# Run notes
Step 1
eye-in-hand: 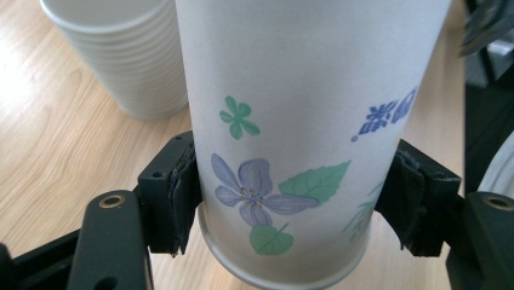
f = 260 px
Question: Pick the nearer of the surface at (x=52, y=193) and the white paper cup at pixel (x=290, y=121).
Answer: white paper cup at pixel (x=290, y=121)

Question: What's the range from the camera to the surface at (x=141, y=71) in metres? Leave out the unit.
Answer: 0.171

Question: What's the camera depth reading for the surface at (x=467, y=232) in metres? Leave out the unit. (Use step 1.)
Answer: 0.064

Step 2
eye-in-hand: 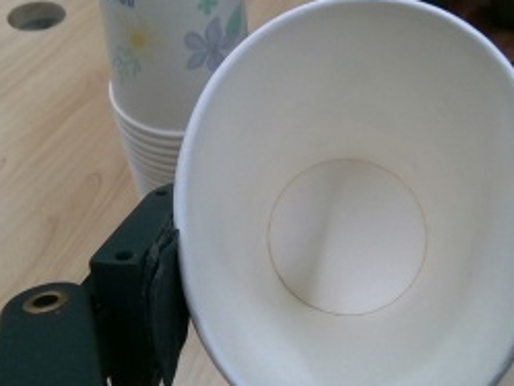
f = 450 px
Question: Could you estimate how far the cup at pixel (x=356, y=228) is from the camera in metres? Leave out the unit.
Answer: 0.134

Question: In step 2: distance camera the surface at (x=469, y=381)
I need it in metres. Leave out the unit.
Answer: 0.076

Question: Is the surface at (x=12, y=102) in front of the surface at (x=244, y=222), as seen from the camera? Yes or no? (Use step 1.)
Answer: no

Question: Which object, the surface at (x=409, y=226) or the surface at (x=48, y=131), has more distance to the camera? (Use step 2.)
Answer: surface at (x=48, y=131)

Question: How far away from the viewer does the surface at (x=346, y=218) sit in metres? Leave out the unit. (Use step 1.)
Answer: 0.072

